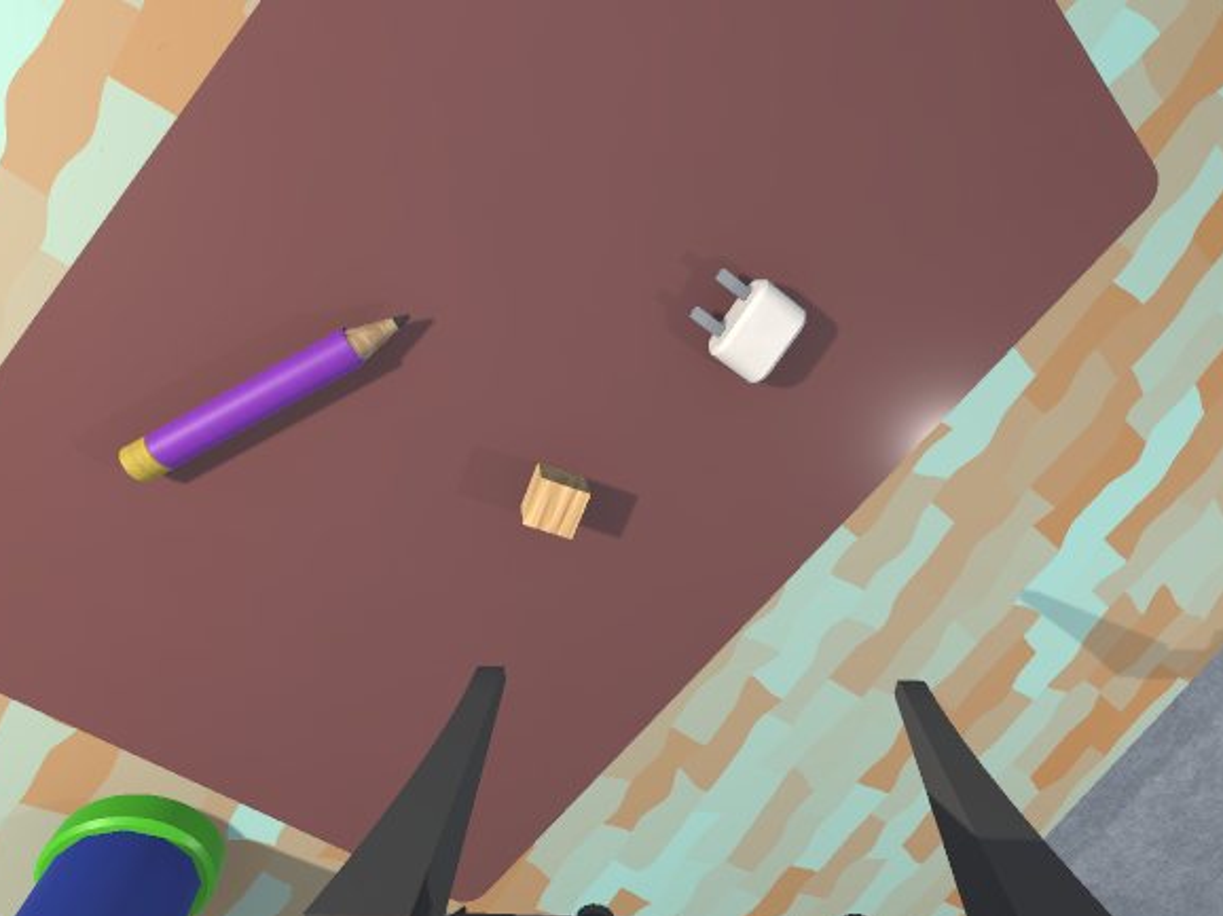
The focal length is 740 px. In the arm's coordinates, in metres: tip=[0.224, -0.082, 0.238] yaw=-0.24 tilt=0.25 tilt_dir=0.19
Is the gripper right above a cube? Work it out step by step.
Cube: at (555, 500)
Where the gripper would land: (579, 414)
Error right in the picture ≈ -0.015 m
Error up in the picture ≈ -0.038 m
Picture right, in the arm's axes = (cos(yaw), sin(yaw)) = (cos(-0.24), sin(-0.24)) = (0.971, -0.238)
Picture up, in the arm's axes = (-sin(yaw), cos(yaw)) = (0.238, 0.971)
Move = error right × picture right + error up × picture up = -0.015 × (0.971, -0.238) + (-0.038) × (0.238, 0.971) = (-0.024, -0.033) m
Goal = tip + move = (0.224, -0.082) + (-0.024, -0.033) = (0.200, -0.115) m
Distance to move = √((-0.024)² + (-0.033)²) = 0.041 m
Lined up (within 0.02 m)? 0.041 ≥ 0.02, so no
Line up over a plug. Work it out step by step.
Plug: at (752, 326)
Where the gripper would land: (579, 414)
Error right in the picture ≈ 0.083 m
Error up in the picture ≈ 0.048 m
Picture right, in the arm's axes = (cos(yaw), sin(yaw)) = (cos(-0.24), sin(-0.24)) = (0.971, -0.238)
Picture up, in the arm's axes = (-sin(yaw), cos(yaw)) = (0.238, 0.971)
Move = error right × picture right + error up × picture up = 0.083 × (0.971, -0.238) + 0.048 × (0.238, 0.971) = (0.092, 0.027) m
Goal = tip + move = (0.224, -0.082) + (0.092, 0.027) = (0.316, -0.055) m
Distance to move = √(0.092² + 0.027²) = 0.096 m
Lined up to begin with (within 0.02 m)? 0.096 ≥ 0.02, so no
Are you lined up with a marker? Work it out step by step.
Marker: at (254, 398)
Where the gripper would land: (579, 414)
Error right in the picture ≈ -0.151 m
Error up in the picture ≈ 0.016 m
Picture right, in the arm's axes = (cos(yaw), sin(yaw)) = (cos(-0.24), sin(-0.24)) = (0.971, -0.238)
Picture up, in the arm's axes = (-sin(yaw), cos(yaw)) = (0.238, 0.971)
Move = error right × picture right + error up × picture up = -0.151 × (0.971, -0.238) + 0.016 × (0.238, 0.971) = (-0.143, 0.051) m
Goal = tip + move = (0.224, -0.082) + (-0.143, 0.051) = (0.081, -0.031) m
Distance to move = √((-0.143)² + 0.051²) = 0.152 m
Lined up (within 0.02 m)? 0.152 ≥ 0.02, so no
